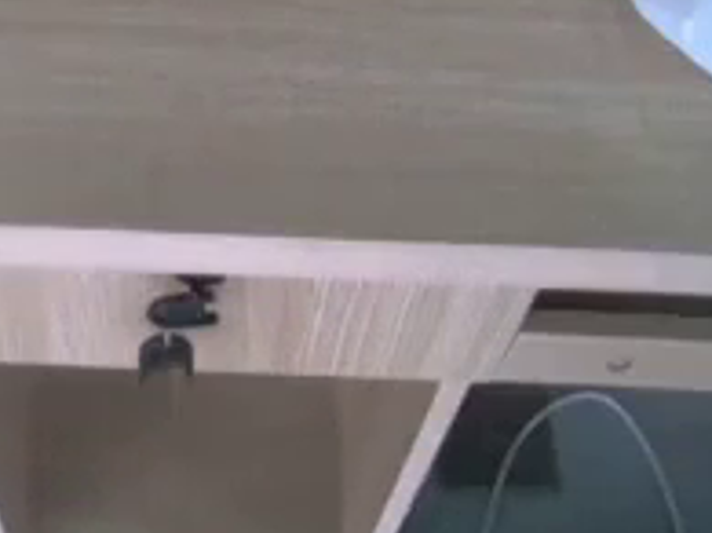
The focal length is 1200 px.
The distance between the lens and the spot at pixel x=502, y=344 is 569 mm.
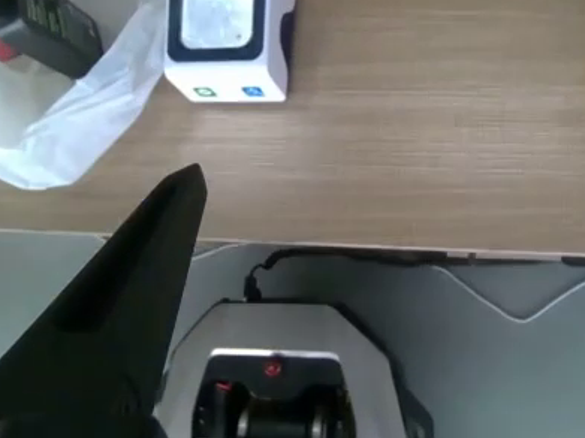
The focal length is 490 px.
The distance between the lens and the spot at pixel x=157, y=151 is 477 mm.
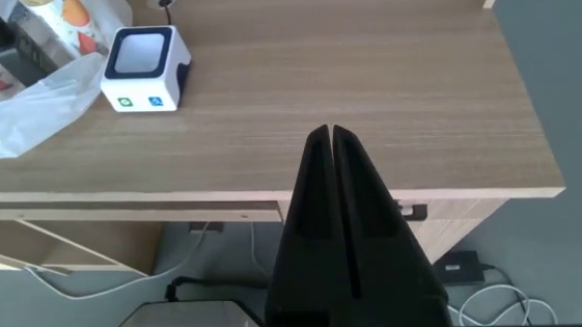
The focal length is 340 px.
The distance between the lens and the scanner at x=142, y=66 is 476 mm.
